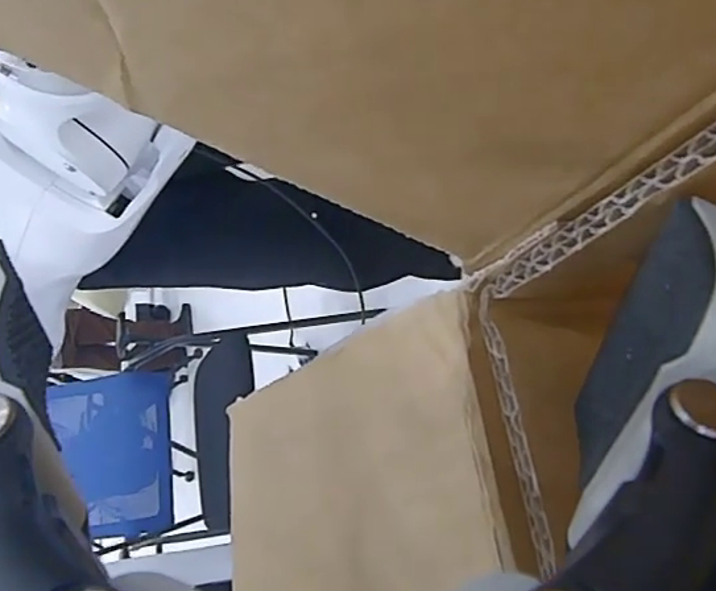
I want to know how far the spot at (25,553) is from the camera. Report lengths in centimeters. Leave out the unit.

7.4

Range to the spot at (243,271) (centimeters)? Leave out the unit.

74.6

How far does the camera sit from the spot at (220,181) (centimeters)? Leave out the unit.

71.6

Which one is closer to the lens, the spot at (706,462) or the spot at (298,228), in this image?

spot at (706,462)

